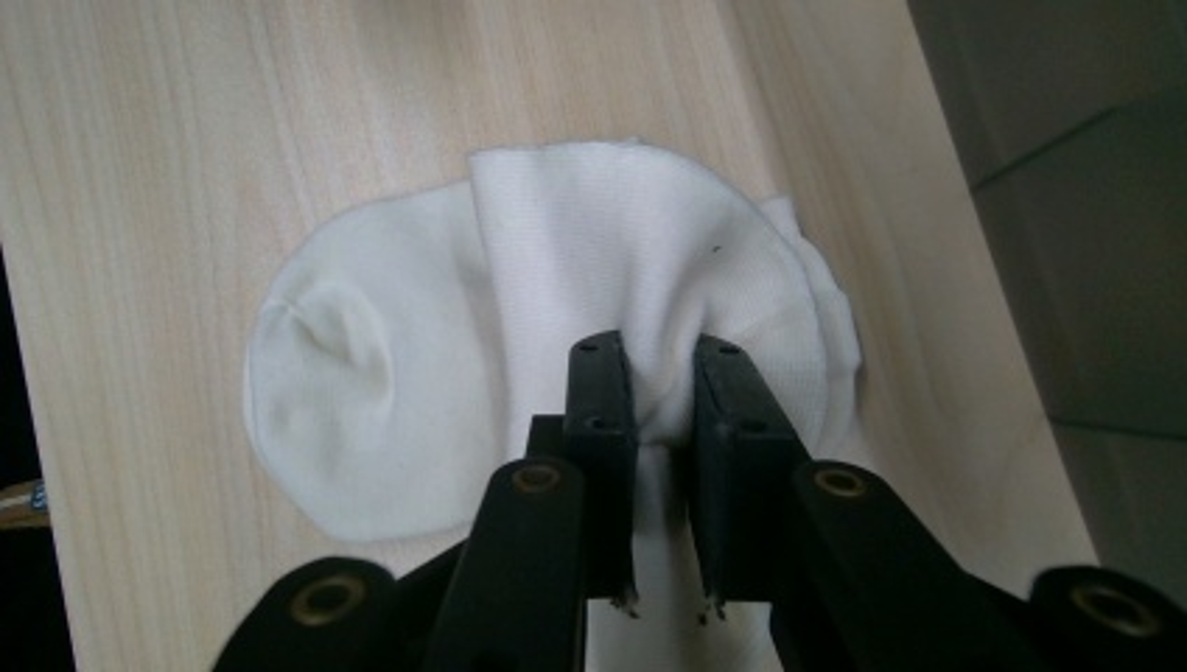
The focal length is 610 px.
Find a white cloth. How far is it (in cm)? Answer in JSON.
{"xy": [438, 295], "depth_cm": 15.7}
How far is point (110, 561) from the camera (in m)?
0.16
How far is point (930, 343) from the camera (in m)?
0.15
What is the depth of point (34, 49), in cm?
16.8
